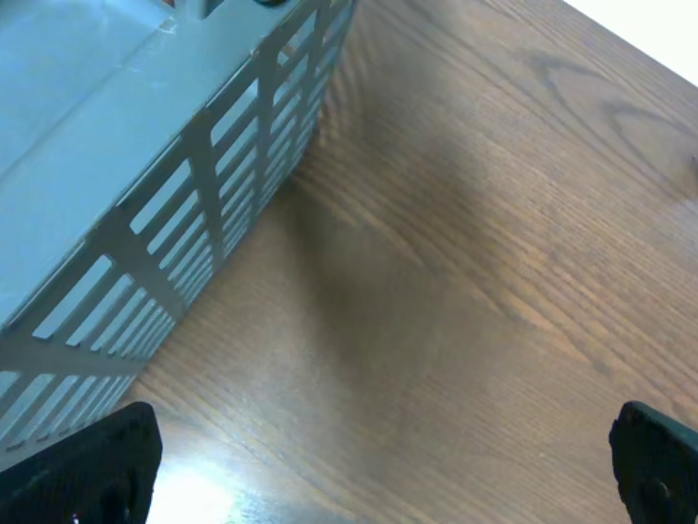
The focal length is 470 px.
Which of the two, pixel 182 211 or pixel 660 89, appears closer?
pixel 182 211

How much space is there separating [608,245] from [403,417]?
0.801ft

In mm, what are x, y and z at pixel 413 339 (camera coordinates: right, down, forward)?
(51, 60, 364)

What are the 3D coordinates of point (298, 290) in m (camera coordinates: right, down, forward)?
(-0.037, 0.022, 0.363)

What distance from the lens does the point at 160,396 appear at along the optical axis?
0.329 metres

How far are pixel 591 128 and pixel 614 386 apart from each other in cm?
24.6

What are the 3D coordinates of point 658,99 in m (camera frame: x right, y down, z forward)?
(0.326, -0.171, 0.472)

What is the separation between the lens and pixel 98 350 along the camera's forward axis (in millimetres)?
186

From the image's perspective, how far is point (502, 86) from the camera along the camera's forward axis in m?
0.447

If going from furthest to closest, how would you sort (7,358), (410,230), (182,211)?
1. (410,230)
2. (182,211)
3. (7,358)

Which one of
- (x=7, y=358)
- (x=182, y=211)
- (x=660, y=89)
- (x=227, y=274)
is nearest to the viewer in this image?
(x=7, y=358)

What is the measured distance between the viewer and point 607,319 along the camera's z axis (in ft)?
1.285

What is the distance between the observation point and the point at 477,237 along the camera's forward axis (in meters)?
0.397

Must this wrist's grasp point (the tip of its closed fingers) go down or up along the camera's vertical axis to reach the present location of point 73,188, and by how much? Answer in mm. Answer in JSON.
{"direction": "up", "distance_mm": 48}

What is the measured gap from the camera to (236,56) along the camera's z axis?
98 millimetres

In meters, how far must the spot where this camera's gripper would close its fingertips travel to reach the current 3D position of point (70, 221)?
0.073

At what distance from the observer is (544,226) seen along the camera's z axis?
0.409 metres

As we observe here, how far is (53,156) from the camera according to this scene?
92 millimetres

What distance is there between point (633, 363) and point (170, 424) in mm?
366

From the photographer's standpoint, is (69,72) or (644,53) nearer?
(69,72)

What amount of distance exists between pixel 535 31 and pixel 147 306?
464 millimetres

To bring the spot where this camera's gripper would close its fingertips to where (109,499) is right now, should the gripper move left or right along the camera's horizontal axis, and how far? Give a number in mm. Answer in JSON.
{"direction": "left", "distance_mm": 48}

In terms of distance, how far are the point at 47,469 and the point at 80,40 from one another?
0.397 metres

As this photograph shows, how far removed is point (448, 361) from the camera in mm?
363

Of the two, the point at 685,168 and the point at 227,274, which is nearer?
the point at 227,274

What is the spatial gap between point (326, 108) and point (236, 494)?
0.307 meters

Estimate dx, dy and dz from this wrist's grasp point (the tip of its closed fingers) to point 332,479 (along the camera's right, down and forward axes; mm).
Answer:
(-17, 117, 233)
